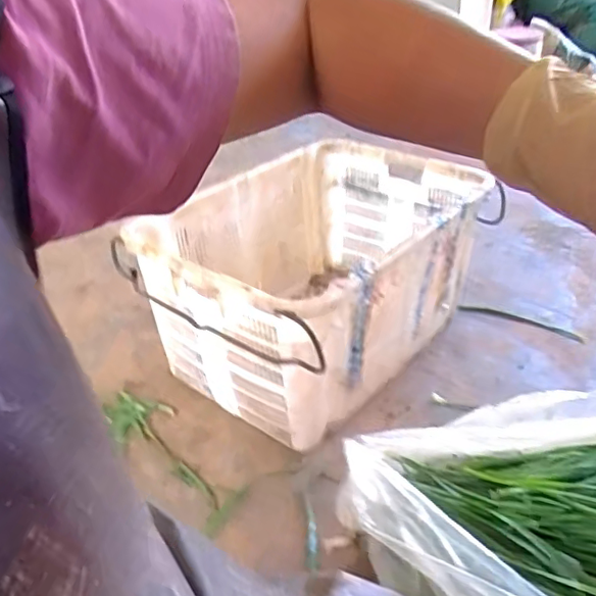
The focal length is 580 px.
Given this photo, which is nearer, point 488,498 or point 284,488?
point 488,498

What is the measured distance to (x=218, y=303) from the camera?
3.028ft

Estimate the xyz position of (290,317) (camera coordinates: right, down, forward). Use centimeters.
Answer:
(-1.1, 2.8, 82.1)

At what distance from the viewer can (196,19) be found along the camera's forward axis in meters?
0.274

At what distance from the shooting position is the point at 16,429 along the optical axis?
0.637 feet

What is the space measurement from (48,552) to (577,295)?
1342 millimetres

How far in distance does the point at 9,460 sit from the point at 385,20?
284 millimetres

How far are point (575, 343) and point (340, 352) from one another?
0.564 meters

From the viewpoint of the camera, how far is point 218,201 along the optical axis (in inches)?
45.37

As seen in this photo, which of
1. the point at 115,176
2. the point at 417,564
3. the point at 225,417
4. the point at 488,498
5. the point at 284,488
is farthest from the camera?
the point at 225,417

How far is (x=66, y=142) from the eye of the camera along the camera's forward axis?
0.251 meters

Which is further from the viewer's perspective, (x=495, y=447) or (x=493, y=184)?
(x=493, y=184)

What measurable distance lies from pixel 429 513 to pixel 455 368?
59.6 cm

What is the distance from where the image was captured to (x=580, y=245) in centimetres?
137.3

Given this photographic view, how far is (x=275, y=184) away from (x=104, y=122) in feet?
3.210

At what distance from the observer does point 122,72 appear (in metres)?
0.258

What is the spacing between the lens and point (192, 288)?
0.965m

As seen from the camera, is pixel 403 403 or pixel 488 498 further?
pixel 403 403

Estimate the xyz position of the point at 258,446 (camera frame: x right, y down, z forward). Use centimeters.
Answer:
(-7.1, 26.7, 104.5)

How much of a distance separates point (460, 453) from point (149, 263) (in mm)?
591

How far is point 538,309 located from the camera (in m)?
1.269

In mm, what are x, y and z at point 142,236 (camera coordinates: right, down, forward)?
(-268, -106, 1001)

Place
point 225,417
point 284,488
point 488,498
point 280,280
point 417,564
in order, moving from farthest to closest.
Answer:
point 280,280
point 225,417
point 284,488
point 488,498
point 417,564
